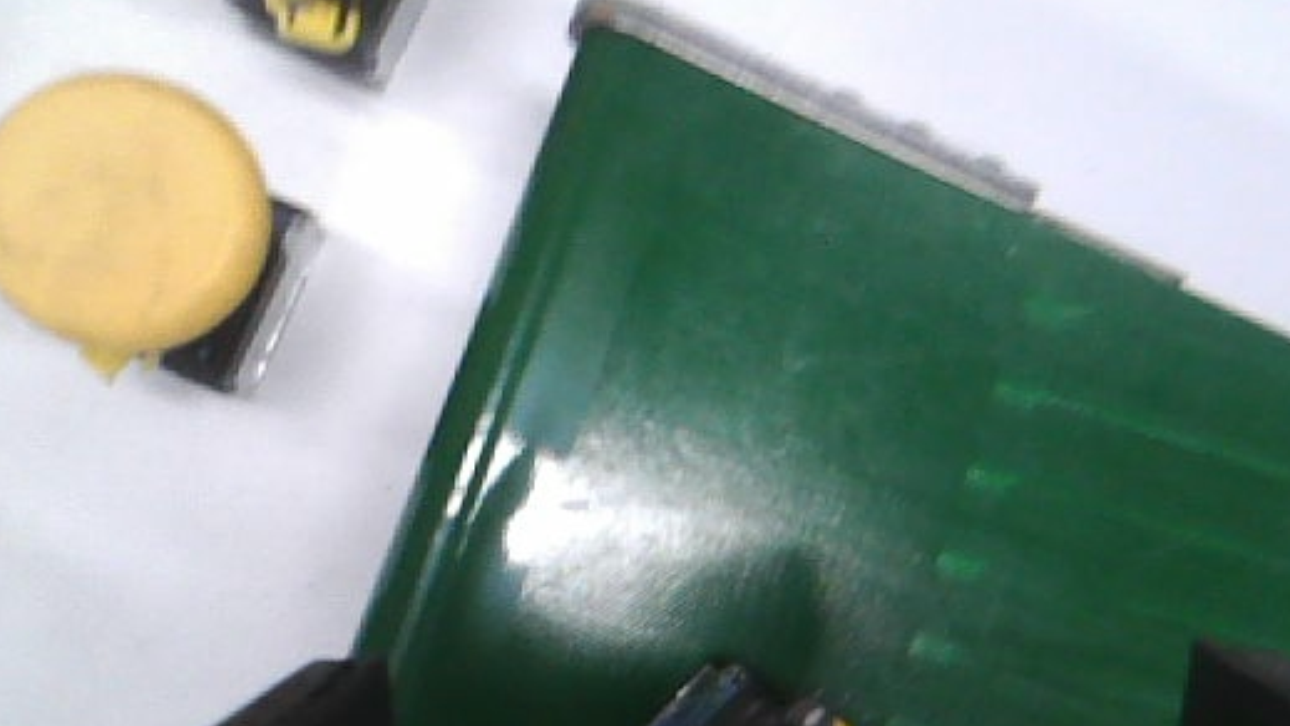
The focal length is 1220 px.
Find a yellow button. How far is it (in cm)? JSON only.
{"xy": [130, 210], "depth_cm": 17.1}
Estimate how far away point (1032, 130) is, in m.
0.286
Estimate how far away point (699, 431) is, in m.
0.195
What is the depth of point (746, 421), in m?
0.197
